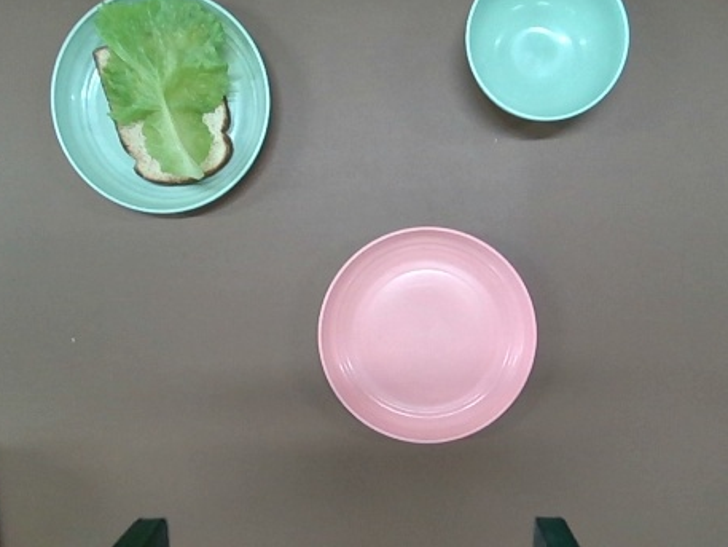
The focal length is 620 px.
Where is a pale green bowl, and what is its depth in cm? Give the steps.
Location: (548, 21)
Opposite edges: (465, 37), (628, 37)
Size in pixels = 628 − 465 = 163 px
Real size ≈ 13.8 cm
Distance from the camera = focal length × real size / size in pixels = 620 × 13.8 / 163 = 52.5 cm
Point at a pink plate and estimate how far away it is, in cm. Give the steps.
Location: (427, 319)
Opposite edges: (350, 411), (504, 258)
Size in pixels = √((504 − 350)² + (411 − 258)²) = 217 px
Real size ≈ 19.8 cm
Distance from the camera = focal length × real size / size in pixels = 620 × 19.8 / 217 = 56.6 cm
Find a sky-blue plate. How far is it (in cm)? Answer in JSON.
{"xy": [85, 128], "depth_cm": 57.1}
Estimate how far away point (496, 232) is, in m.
0.578
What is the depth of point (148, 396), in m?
0.601
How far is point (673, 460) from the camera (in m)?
0.587
